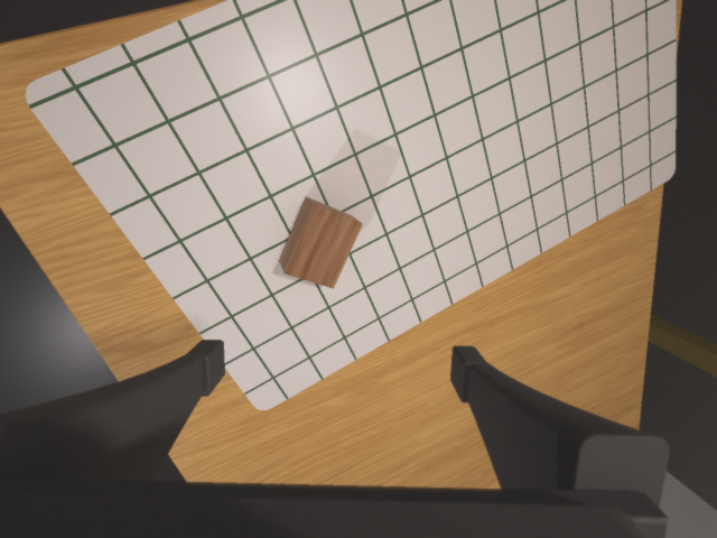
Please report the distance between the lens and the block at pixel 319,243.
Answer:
409 mm
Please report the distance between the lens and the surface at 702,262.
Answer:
1890 mm
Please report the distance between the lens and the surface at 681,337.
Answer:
1307 mm
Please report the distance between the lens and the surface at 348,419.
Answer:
560 mm
